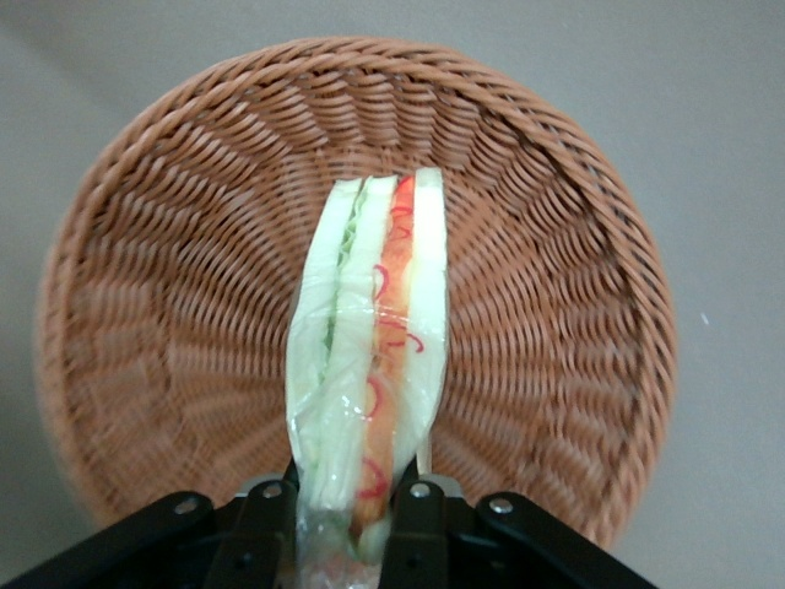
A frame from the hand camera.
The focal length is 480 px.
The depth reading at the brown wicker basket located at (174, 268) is 0.256 m.
